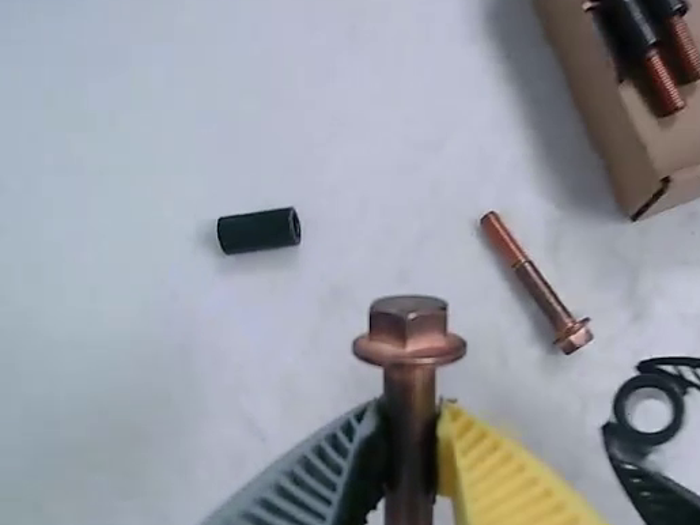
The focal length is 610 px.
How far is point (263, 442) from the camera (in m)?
0.273
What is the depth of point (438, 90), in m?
0.284
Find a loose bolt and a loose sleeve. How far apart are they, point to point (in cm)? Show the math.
Loose bolt: at (534, 282), depth ≈ 26.7 cm
Loose sleeve: at (260, 230), depth ≈ 26.7 cm
Offset across the image ≈ 12.2 cm
Depth offset = 26.7 − 26.7 = 0.0 cm
Distance = √(offset across the image² + depth offset²) = √(12.2² + 0.0²) = 12.2 cm
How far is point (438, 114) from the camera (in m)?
0.284
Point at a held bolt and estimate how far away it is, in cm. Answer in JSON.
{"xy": [408, 344], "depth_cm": 10.9}
